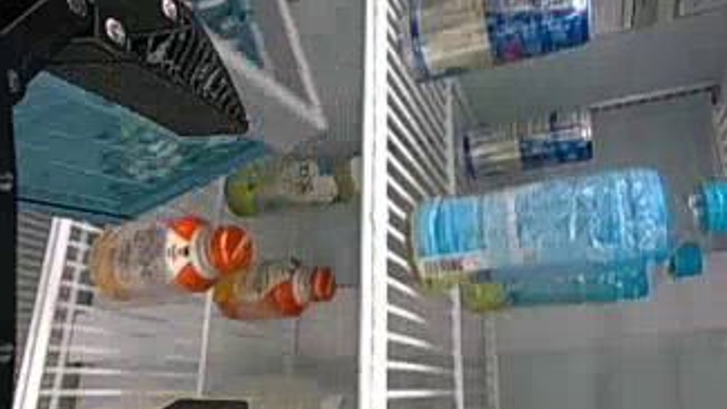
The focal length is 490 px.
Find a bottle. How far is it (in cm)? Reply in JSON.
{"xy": [157, 258], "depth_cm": 38.0}
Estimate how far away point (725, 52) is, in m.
0.498
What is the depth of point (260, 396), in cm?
48.2
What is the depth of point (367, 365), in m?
0.265
